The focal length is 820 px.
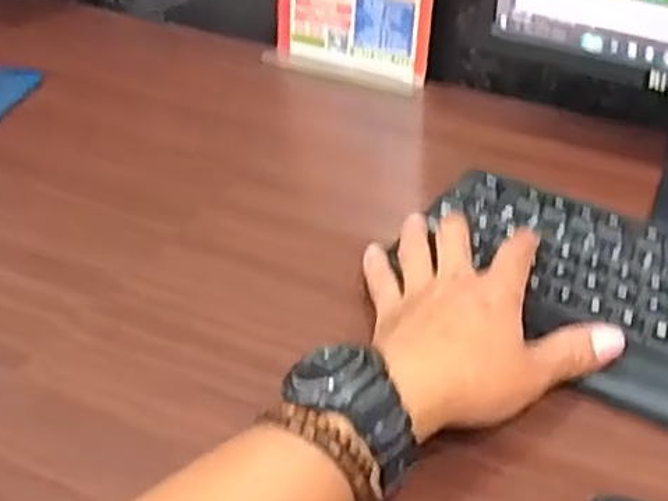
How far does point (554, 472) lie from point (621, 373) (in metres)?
0.069

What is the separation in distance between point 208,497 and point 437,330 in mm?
131

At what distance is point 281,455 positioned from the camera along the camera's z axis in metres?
0.312

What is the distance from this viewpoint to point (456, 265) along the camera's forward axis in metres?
0.440

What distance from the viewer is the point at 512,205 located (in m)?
0.534

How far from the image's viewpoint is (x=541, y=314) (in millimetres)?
451

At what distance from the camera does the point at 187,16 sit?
86.5 cm

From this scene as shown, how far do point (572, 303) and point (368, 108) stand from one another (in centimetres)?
40.9

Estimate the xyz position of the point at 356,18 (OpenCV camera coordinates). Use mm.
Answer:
(22, -210, 734)

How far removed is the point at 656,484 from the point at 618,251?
6.28 inches

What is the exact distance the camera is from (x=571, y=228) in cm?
51.1

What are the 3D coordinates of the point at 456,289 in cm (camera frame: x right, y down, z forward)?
(6.4, 2.0, 41.7)

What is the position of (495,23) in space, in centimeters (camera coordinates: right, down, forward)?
(12.0, -16.8, 58.7)

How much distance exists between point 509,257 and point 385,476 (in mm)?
162

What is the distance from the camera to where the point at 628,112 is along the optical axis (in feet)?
2.244

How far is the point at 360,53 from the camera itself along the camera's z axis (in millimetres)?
749

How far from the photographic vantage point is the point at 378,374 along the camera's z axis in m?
0.338
